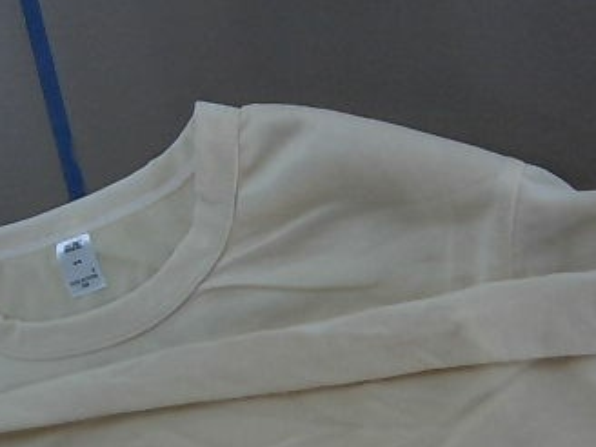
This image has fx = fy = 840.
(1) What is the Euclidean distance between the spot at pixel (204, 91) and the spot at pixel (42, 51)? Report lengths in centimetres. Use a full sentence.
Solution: The 3D distance between the spot at pixel (204, 91) and the spot at pixel (42, 51) comes to 8.8 cm.
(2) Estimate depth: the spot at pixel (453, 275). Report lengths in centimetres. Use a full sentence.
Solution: The spot at pixel (453, 275) lies at roughly 29.9 cm from the camera.
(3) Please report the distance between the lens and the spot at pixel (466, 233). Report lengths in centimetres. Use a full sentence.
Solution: The spot at pixel (466, 233) lies at roughly 29.4 cm from the camera.
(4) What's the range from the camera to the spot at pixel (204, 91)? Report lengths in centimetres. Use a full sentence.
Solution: Seen from the camera, the spot at pixel (204, 91) lies at a depth of 34.6 cm.
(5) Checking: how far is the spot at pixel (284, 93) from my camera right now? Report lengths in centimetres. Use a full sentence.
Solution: The spot at pixel (284, 93) appears at a camera distance of 33.0 cm.
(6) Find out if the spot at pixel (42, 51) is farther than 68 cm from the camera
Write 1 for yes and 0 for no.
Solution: 0
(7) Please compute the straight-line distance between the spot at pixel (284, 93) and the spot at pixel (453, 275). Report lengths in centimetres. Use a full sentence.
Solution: Going straight from the spot at pixel (284, 93) to the spot at pixel (453, 275) covers 9.7 cm.
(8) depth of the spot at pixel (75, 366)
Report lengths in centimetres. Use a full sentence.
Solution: The spot at pixel (75, 366) lies at roughly 37.8 cm from the camera.
